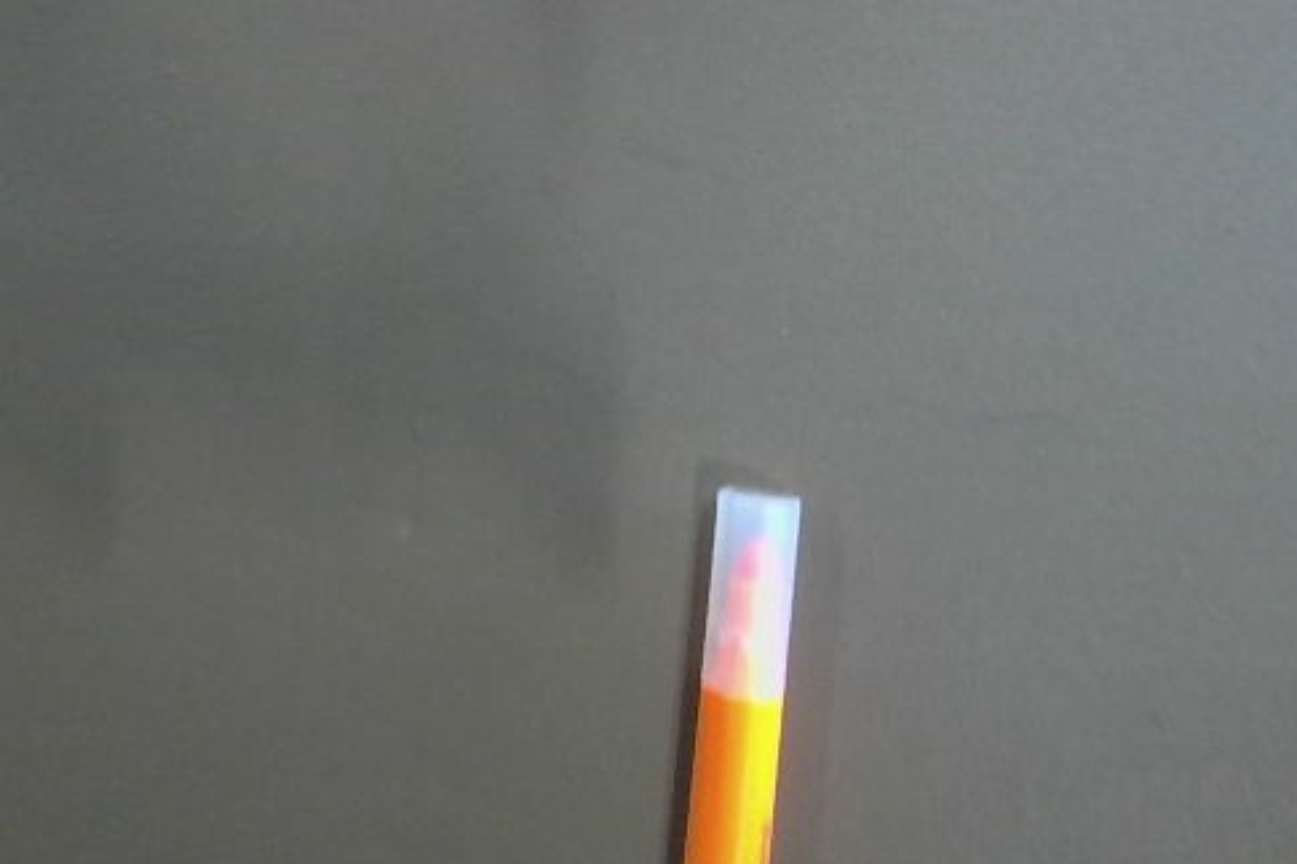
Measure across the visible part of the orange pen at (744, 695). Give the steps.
Real span ~ 1.5 cm
Edges: (700, 692), (783, 699)
Span in pixels = sqrt((783 - 700)**2 + (699 - 692)**2) = 83 px
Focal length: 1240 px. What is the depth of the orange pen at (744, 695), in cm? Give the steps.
Depth = focal length * real span / span in pixels = 1240 * 1.5 / 83 = 22.4 cm
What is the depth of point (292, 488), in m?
0.246
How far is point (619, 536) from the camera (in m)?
0.243
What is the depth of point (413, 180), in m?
0.250
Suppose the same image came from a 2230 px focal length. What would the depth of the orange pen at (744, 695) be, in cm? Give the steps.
Depth = focal length * real span / span in pixels = 2230 * 1.5 / 83 = 40.3 cm
